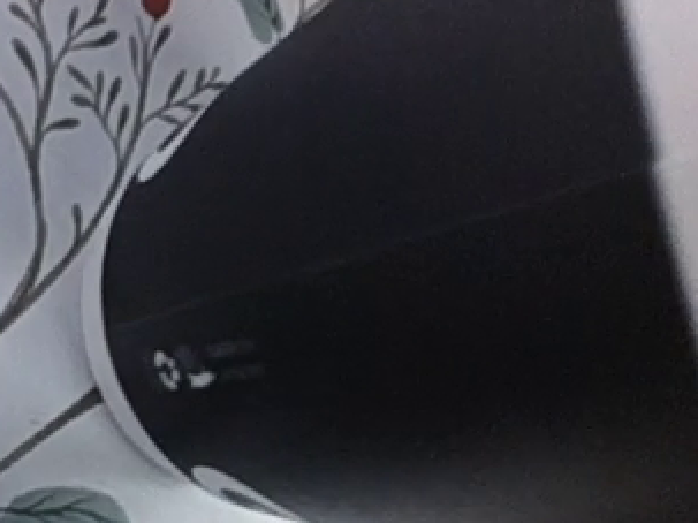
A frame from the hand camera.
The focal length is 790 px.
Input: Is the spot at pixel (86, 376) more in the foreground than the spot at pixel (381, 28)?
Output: no
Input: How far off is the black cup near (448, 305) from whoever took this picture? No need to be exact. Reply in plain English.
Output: The distance from the camera to the black cup near (448, 305) is 2 inches.
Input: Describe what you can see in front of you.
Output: A large, dark, rounded object with a pale rim and small light markings fills most of the view; it looks like a cup seen very close up. Behind it is a pale surface decorated with branches, leaves and a touch of red. A pale area shows along the right edge, and the picture is rather blurry.
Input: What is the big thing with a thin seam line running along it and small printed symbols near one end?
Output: Probably a paper cup
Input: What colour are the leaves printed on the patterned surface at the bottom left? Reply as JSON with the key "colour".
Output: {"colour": "grey-green"}
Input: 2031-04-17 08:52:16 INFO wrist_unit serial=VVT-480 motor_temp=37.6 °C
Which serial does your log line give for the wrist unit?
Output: VVT-480
